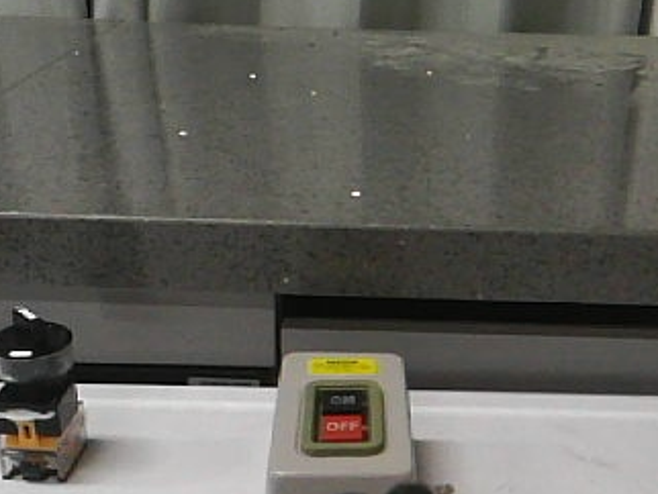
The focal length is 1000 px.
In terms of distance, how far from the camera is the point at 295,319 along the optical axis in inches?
21.24

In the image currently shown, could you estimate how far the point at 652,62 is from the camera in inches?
37.12

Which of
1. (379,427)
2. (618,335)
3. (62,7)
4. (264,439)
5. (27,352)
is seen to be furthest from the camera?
(62,7)

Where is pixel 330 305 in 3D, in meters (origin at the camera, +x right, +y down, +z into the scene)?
(0.001, 0.031, 0.540)

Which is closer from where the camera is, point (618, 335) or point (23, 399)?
point (23, 399)

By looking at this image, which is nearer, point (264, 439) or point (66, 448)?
point (66, 448)

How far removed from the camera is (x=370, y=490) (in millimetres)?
379

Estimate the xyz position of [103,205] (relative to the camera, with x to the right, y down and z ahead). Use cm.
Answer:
(-11.5, -2.1, 52.2)

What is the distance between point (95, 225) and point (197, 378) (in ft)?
0.340

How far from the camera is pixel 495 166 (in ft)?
1.999

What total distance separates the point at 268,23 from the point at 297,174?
0.609m

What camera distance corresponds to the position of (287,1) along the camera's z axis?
113.7cm

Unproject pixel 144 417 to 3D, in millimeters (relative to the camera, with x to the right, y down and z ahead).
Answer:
(-93, 86, 509)

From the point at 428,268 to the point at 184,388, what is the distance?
146 mm

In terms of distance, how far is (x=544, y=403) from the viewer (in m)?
0.528

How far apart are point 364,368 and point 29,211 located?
18.8 cm

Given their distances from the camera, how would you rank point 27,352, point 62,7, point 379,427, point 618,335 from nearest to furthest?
point 379,427 → point 27,352 → point 618,335 → point 62,7

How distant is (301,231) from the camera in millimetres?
501

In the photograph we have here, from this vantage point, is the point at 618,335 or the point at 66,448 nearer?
the point at 66,448

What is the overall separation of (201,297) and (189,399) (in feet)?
0.177

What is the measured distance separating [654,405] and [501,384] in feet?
0.267

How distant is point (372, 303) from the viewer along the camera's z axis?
54.0 centimetres

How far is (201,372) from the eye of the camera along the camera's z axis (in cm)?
55.0
